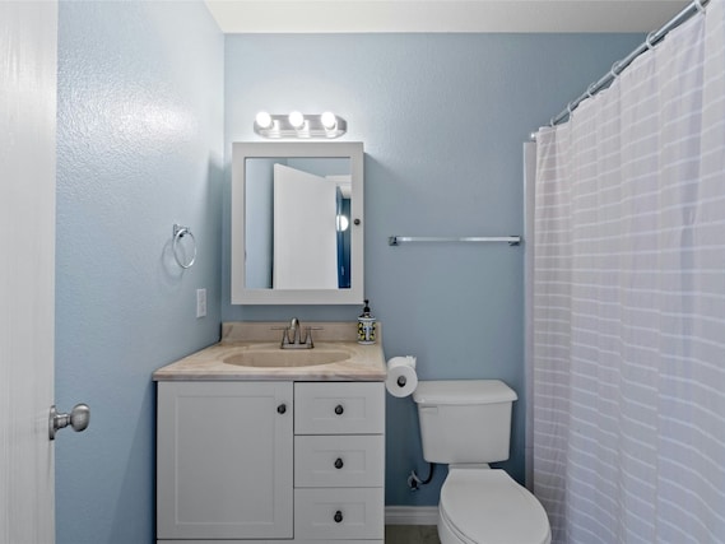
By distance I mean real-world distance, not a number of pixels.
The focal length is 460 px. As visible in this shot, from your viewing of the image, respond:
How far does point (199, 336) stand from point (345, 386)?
2.52ft

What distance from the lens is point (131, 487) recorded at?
1.45m

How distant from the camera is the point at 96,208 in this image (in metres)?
1.25

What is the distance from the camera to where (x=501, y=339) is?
218cm

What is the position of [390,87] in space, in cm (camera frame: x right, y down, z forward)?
(14, -89, 220)

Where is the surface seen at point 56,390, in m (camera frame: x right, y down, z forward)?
(-0.72, 0.28, 1.10)

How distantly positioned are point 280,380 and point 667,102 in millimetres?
1393

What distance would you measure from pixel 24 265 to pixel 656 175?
4.78 ft

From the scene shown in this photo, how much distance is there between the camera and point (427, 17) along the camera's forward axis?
6.79 feet

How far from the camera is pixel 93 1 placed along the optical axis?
1.23m

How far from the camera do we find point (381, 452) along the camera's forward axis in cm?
156

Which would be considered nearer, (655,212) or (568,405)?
(655,212)

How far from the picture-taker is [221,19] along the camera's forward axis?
2.11 m

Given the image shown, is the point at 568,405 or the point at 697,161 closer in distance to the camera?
the point at 697,161

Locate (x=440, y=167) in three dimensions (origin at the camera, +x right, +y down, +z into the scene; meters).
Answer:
(0.37, -0.50, 2.19)

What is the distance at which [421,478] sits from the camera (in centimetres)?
217

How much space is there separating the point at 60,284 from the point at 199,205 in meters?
0.89

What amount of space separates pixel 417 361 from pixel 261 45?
169cm

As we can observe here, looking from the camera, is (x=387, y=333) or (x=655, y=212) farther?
(x=387, y=333)

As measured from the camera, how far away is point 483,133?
2.19m

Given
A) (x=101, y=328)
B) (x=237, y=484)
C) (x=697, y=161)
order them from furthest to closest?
(x=237, y=484) > (x=101, y=328) > (x=697, y=161)

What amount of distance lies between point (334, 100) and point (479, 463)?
1.78 meters

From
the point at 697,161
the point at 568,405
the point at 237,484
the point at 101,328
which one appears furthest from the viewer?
the point at 568,405
